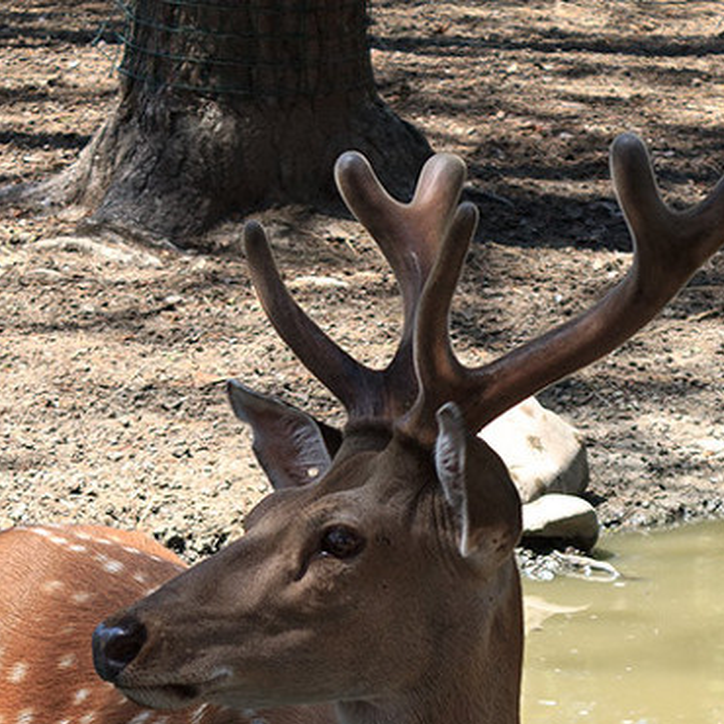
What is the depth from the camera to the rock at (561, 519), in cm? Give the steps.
Edges: (522, 523), (600, 523)
Physical span across the view: about 26.8 cm
Apparent span = 600 - 522 = 78 px
Focal length: about 4580 px
Distance from the camera = focal length * physical span / apparent span = 4580 * 26.8 / 78 = 1573.6 cm
